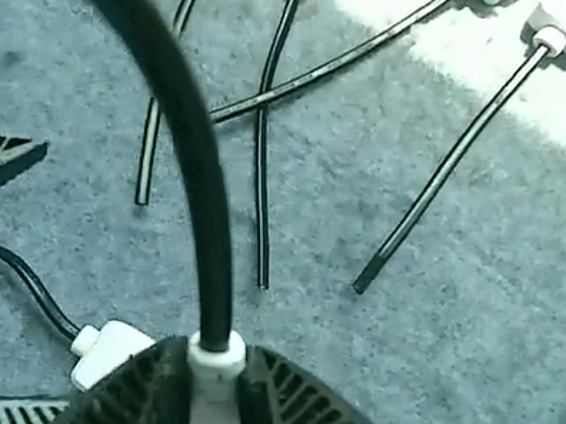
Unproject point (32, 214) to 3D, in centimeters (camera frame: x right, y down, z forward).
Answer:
(-10.3, 0.1, 26.0)

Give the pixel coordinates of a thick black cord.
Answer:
[172,79]

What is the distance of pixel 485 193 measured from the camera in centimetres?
26.4

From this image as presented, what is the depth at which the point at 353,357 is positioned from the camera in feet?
0.819

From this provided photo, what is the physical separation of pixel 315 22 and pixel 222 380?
19.8 cm

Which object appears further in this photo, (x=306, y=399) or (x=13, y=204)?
(x=13, y=204)

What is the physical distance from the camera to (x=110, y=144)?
0.266m

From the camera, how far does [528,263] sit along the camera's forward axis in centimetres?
25.9

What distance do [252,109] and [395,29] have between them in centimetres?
7.0

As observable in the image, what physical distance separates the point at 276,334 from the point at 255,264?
1.14 inches

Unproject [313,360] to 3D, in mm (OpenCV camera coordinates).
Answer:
(12, 58, 250)

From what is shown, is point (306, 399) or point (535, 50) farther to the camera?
point (535, 50)

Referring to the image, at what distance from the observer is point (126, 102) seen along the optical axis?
0.270 meters

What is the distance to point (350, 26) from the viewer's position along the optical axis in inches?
10.96

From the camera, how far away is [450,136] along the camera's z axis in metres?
0.269

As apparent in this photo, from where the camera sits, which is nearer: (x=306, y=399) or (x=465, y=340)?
(x=306, y=399)

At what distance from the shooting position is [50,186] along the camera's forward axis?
26.3cm

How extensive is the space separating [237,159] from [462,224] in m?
0.094

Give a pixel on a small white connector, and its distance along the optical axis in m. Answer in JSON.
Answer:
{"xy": [106, 351], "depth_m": 0.232}
